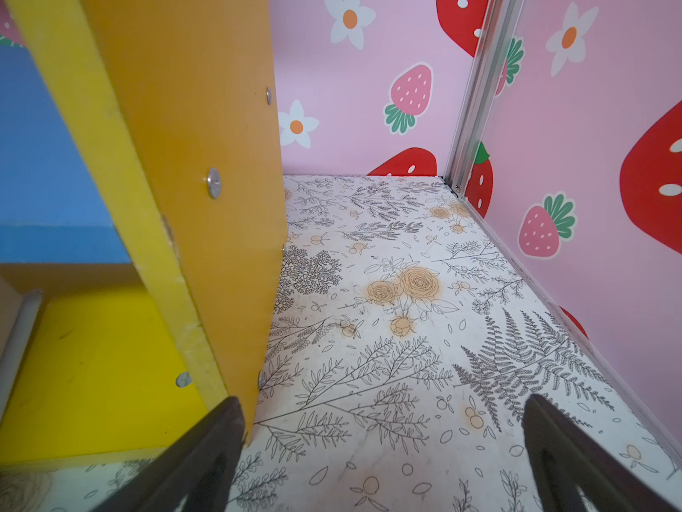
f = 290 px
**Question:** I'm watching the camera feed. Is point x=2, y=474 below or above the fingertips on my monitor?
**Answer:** Below.

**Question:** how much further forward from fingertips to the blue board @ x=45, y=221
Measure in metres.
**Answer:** 0.024

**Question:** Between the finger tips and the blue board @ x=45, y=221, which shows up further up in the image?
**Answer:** The blue board @ x=45, y=221.

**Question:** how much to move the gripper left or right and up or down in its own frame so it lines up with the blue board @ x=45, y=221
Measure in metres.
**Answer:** 0.106 left; 0.054 up

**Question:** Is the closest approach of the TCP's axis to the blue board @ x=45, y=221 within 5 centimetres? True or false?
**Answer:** False.

